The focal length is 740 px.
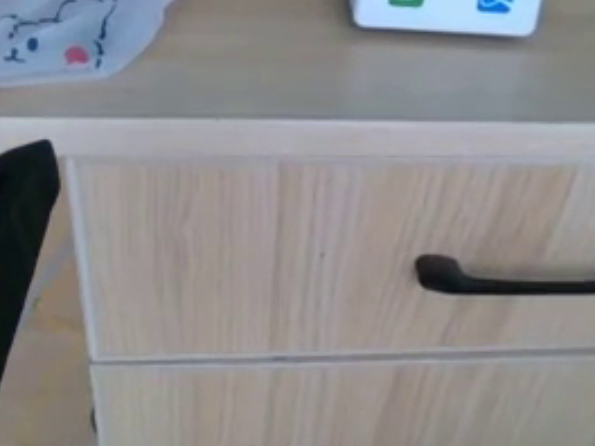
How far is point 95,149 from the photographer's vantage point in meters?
0.306

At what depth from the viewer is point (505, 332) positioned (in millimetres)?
415

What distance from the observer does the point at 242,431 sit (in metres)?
0.449

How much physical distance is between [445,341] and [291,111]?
17.2 centimetres

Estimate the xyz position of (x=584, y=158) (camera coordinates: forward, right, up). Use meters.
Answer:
(0.341, 0.131, 0.029)

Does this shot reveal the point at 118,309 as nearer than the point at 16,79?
No

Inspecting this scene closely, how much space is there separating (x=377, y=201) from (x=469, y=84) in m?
0.070

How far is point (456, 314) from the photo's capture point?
0.402 meters

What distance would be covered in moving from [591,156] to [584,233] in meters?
0.051

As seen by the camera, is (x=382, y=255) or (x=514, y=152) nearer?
(x=514, y=152)

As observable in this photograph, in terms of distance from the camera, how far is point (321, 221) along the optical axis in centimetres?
35.1

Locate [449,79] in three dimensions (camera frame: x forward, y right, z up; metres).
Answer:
(0.350, 0.071, 0.067)

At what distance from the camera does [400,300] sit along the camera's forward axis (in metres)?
0.391

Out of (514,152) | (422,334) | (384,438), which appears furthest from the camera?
(384,438)

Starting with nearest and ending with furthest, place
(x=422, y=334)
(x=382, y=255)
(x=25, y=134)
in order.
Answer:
(x=25, y=134) → (x=382, y=255) → (x=422, y=334)

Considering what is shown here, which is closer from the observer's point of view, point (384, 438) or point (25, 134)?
point (25, 134)

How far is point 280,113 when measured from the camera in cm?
31.3

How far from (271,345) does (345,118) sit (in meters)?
0.145

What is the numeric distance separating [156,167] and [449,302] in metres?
0.173

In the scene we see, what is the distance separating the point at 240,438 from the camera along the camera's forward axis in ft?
1.482

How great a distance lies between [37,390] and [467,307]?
2.845 feet

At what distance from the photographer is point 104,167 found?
1.040 ft

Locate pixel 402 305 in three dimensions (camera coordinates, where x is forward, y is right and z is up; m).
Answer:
(0.393, 0.054, -0.043)
